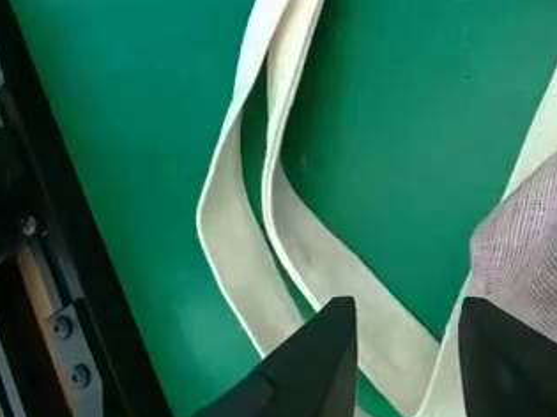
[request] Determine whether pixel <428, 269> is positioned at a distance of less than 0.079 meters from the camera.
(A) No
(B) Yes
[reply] A
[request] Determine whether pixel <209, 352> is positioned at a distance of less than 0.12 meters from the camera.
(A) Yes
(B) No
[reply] B
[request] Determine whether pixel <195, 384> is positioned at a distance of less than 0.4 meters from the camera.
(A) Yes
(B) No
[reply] A
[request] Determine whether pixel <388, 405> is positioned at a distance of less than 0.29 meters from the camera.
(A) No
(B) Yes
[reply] B
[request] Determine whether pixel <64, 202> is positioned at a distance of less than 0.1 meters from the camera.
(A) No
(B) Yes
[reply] A
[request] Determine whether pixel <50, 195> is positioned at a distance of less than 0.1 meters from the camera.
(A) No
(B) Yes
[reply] A
